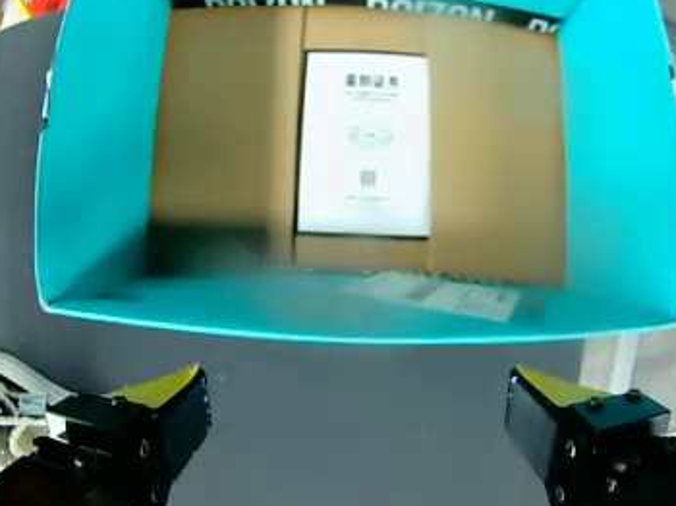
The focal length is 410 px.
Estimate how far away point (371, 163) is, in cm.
34.7
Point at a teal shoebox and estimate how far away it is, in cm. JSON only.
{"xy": [91, 122], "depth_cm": 23.6}
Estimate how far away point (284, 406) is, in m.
0.351
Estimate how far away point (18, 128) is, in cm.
34.3
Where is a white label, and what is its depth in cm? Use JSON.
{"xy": [364, 143], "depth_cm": 34.7}
